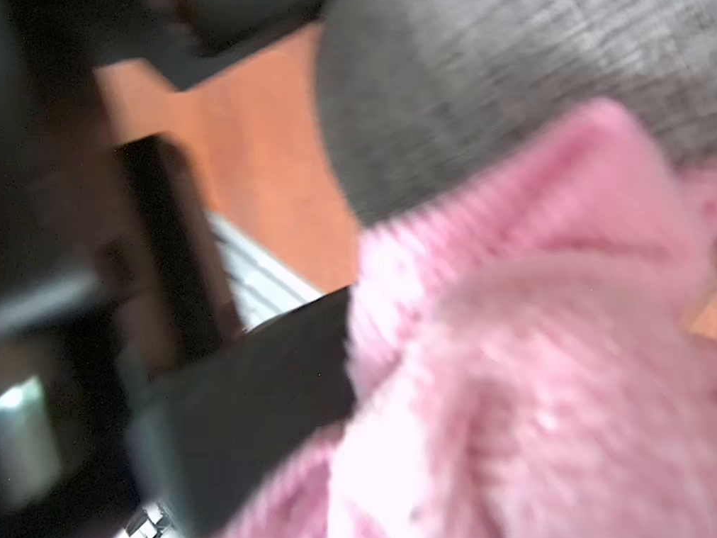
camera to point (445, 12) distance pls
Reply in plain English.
The range from the camera to point (445, 12) is 69 mm.
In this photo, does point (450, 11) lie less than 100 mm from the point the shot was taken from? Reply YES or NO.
YES
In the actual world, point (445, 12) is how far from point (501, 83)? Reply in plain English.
The direct distance between point (445, 12) and point (501, 83) works out to 14 mm.
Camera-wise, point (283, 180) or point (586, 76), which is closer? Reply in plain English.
Between point (283, 180) and point (586, 76), the one that comes first in depth is point (586, 76).
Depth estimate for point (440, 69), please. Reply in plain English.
Point (440, 69) is at a depth of 72 mm.
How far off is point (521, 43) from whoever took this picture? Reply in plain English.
The scene depth at point (521, 43) is 61 mm.
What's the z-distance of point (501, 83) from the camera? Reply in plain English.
The z-distance from the camera to point (501, 83) is 64 mm.
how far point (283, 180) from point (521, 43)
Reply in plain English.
The direct distance between point (283, 180) and point (521, 43) works out to 186 mm.
